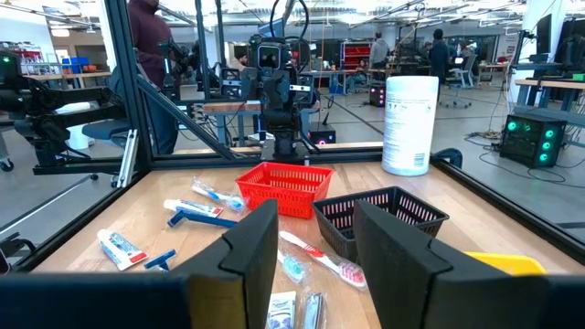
Is the yellow basket @ x=518, y=265 neither left of the centre nor in the exact middle of the photo? Yes.
If you stood in front of the camera facing into its lens, which hand would be on the side of the black basket @ x=393, y=199: left or right? Left.
